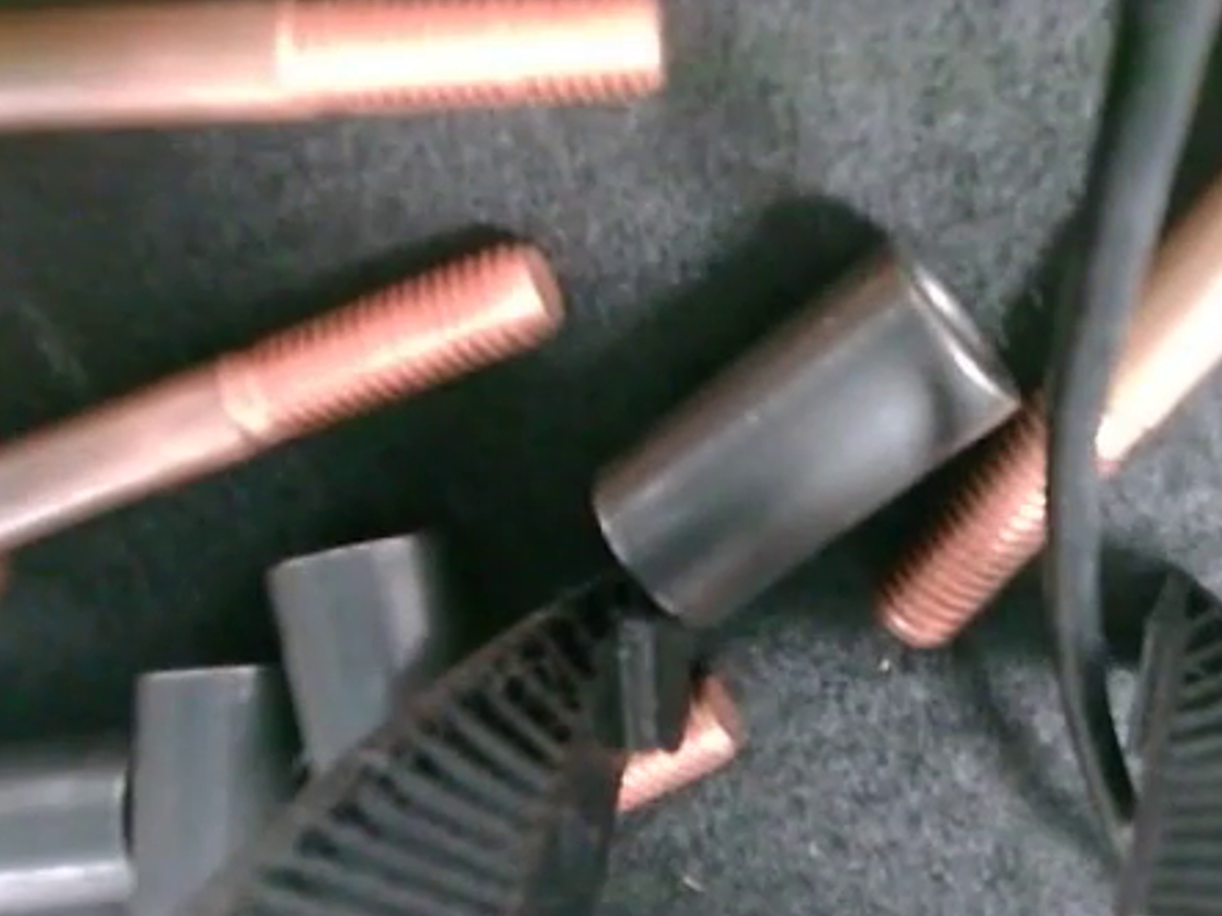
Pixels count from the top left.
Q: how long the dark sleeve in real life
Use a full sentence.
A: Lengthwise, the dark sleeve comes in at around 4.0 centimeters.
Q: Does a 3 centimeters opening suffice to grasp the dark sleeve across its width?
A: yes
